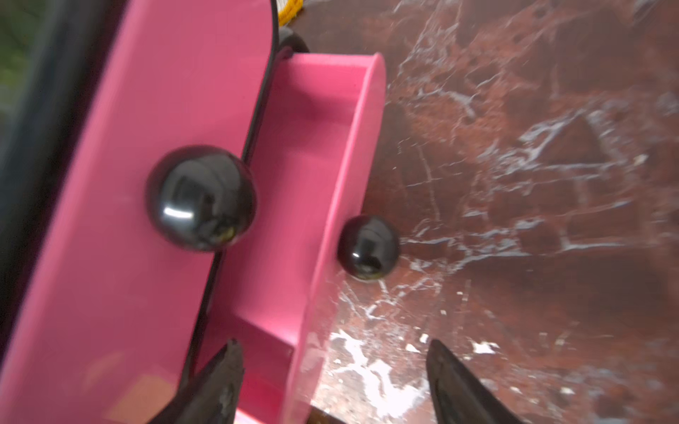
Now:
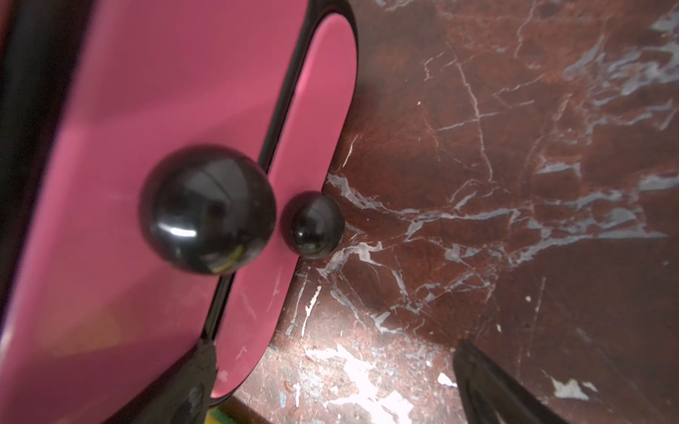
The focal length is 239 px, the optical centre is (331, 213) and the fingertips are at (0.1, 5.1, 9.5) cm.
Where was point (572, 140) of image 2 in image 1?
[482, 198]
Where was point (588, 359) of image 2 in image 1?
[493, 328]
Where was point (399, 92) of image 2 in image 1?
[381, 160]
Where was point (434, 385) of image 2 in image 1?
[404, 352]
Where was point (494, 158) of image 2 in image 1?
[439, 205]
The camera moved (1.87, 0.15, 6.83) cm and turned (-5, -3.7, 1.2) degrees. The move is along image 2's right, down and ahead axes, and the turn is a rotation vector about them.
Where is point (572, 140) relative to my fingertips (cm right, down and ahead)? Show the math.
Same point in image 1: (482, 198)
Lens distortion: small
Without the rotation = (482, 198) rotated by (5, 3.7, -1.2) degrees = (506, 172)
Parallax in x = 506 - 572 = -66 px
Pixels from centre = 506 - 331 = 175 px
Depth = (focal length * move right - pixels from centre * move ahead) / parallax = (239 * 1.87 - 175 * 6.83) / (-66) = (446.93 - 1195.25) / (-66) = -748.32 / (-66) = 11.3 cm
Right of the camera ≈ 11.5 cm
Down from the camera ≈ -3.3 cm
Offset = (right, down, depth) - fingertips = (11.5, -3.3, 11.3) - (0.1, 5.1, 9.5) = (11.4, -8.4, 1.8) cm
Is that point where the fingertips would close? no
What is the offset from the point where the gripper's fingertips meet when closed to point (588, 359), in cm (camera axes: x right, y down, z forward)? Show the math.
Same point in image 1: (493, 328)
Lens distortion: small
Without the rotation = (493, 328) rotated by (5, 3.7, -1.2) degrees = (512, 304)
Parallax in x = 512 - 588 = -76 px
Pixels from centre = 512 - 331 = 181 px
Depth = (focal length * move right - pixels from centre * move ahead) / parallax = (239 * 1.87 - 181 * 6.83) / (-76) = (446.93 - 1236.23) / (-76) = -789.3 / (-76) = 10.4 cm
Right of the camera ≈ 11.3 cm
Down from the camera ≈ 5.9 cm
Offset = (right, down, depth) - fingertips = (11.3, 5.9, 10.4) - (0.1, 5.1, 9.5) = (11.2, 0.8, 0.9) cm
Is that point where the fingertips would close? no
